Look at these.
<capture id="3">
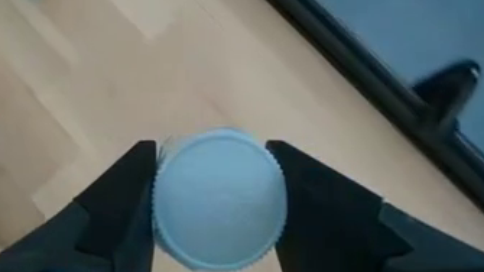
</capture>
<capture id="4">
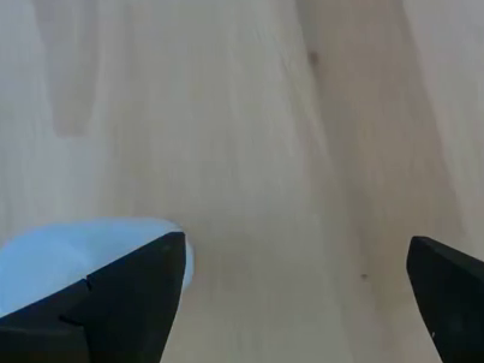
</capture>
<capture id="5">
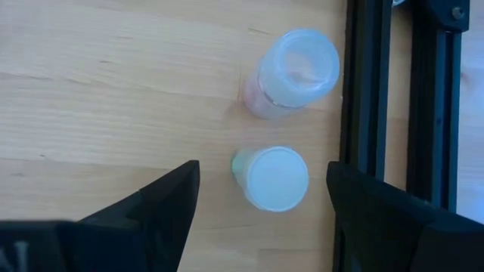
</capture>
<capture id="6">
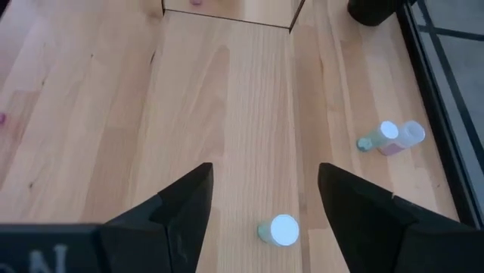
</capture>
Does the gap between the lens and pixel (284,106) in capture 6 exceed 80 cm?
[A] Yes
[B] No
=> [B]
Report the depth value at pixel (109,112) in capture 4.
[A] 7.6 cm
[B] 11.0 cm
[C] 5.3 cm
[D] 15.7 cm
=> [D]
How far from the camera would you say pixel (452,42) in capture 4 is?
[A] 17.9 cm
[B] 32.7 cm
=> [A]
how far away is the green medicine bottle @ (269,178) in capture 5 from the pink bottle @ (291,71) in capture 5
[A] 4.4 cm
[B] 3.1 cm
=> [A]
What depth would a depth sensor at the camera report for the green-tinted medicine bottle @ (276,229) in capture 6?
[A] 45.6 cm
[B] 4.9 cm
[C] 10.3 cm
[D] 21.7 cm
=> [D]
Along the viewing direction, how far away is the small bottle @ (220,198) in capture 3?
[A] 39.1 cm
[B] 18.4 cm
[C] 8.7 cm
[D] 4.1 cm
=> [C]
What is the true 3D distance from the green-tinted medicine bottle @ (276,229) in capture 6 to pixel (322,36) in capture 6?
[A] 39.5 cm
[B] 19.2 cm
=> [A]
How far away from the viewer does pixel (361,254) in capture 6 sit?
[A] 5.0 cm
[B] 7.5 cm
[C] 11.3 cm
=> [B]
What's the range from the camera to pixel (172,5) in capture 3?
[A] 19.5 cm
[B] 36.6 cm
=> [B]
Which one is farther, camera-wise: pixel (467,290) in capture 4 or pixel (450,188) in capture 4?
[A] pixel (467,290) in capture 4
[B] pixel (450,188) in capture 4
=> [B]
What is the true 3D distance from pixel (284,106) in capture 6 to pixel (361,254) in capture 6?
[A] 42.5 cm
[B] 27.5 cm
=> [B]
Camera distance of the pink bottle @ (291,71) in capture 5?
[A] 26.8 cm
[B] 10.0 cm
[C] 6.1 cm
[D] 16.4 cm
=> [B]
